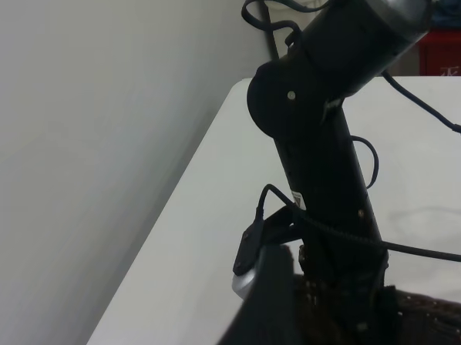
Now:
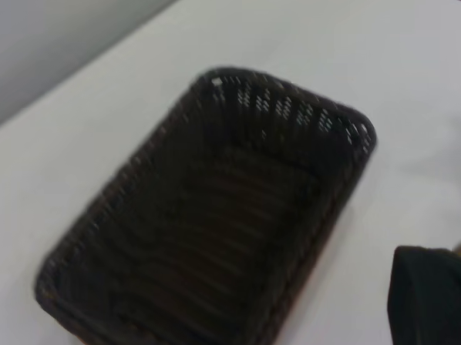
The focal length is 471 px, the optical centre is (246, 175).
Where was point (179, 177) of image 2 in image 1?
out of view
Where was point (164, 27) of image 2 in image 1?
[179, 217]
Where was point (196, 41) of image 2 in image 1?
[216, 220]
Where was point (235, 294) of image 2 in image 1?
out of view
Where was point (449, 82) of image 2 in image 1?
out of view
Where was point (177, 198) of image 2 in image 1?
out of view
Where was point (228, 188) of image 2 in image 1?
out of view
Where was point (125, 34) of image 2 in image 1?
[143, 232]
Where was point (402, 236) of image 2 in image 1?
out of view
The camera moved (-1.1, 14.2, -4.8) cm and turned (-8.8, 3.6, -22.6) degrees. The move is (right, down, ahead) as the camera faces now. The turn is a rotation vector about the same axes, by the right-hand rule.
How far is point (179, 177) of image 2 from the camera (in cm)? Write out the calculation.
Same point in image 1: out of view, so can't triangulate
Estimated depth ≈ 54.0 cm
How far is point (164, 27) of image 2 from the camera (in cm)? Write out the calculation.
Same point in image 1: (179, 217)
Lens distortion: small
Without the rotation = (179, 217) rotated by (8.8, -3.6, 22.6) degrees = (152, 111)
Disparity in y = 111 − 27 = 84 px
Pixels from centre = 111 − 175 = -64 px
Depth = (focal length × move down − pixels from centre × move ahead) / disparity = (471 × 14.2 − (-64) × (-4.8)) / 84 = (6688.2 − 307.2) / 84 = 6381 / 84 = 76.0 cm
